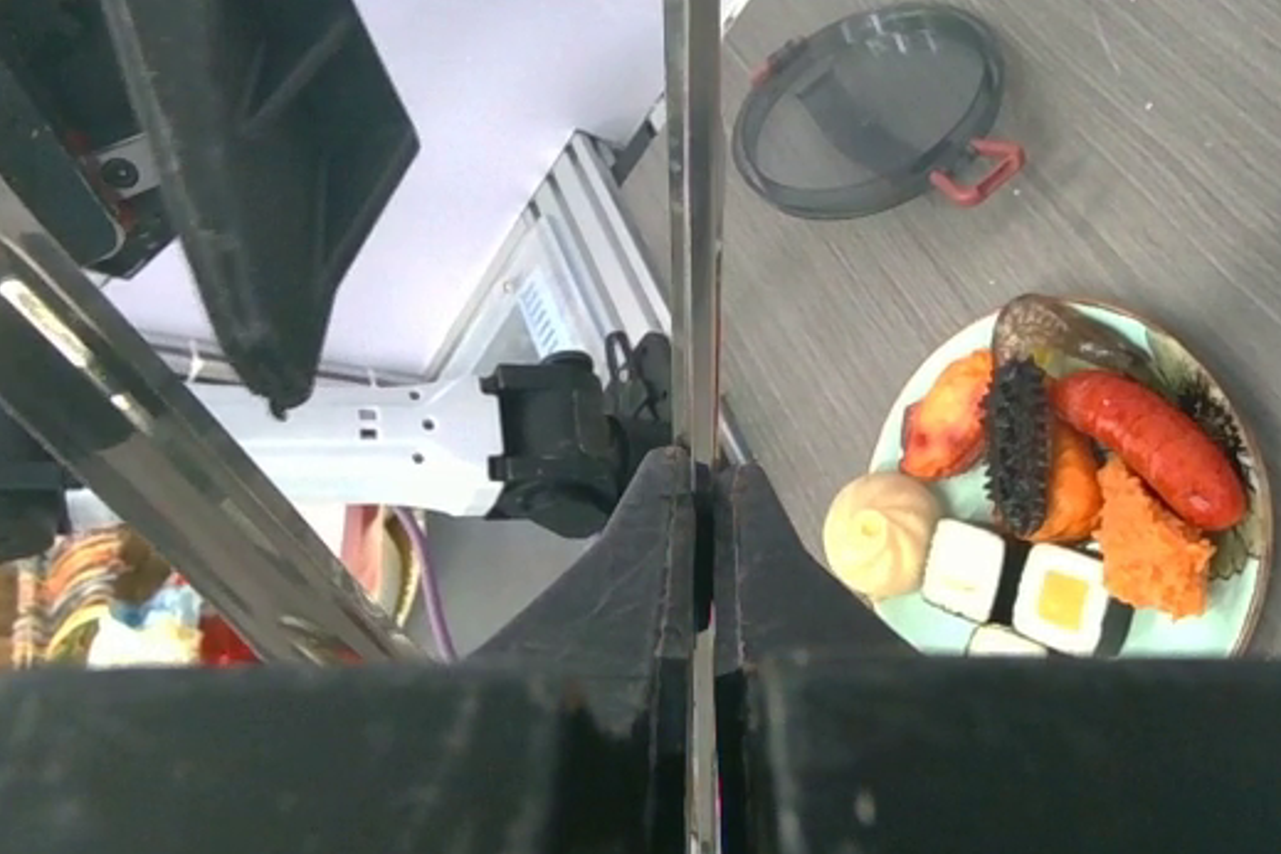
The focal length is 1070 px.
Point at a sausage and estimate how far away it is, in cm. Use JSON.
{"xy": [1109, 406], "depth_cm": 42.8}
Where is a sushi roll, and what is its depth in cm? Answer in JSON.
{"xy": [1060, 603], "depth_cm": 43.7}
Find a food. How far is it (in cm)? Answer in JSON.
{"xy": [884, 509], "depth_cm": 49.7}
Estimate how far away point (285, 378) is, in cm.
13.2
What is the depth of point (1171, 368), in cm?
43.2
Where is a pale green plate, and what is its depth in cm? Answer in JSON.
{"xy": [1198, 628], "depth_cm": 40.4}
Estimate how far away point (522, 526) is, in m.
0.810
